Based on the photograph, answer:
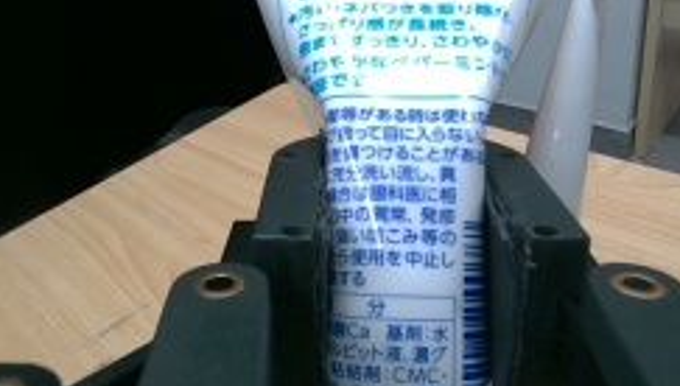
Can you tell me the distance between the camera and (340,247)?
0.276 feet

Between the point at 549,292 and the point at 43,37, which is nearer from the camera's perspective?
the point at 549,292

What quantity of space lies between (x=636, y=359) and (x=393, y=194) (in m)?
0.037

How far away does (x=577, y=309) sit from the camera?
2.84 inches

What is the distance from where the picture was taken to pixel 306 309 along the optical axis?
0.242 ft

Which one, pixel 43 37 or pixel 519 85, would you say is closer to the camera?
pixel 43 37

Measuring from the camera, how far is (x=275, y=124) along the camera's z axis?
495mm

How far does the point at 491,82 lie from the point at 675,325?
0.137ft

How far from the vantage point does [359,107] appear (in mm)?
87

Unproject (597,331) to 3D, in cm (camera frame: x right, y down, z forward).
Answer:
(2.7, 1.5, 6.5)

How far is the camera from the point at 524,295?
74 millimetres

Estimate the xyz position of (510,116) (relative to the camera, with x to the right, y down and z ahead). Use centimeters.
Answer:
(41.1, -18.6, 145.0)

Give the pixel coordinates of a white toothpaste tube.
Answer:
(401,68)

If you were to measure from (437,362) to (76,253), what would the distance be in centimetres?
35.7

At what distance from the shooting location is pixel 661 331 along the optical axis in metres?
0.061

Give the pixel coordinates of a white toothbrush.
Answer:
[566,93]

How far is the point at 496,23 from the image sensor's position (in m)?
0.090

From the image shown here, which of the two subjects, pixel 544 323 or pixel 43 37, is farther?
pixel 43 37

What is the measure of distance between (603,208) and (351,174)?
30.5 centimetres
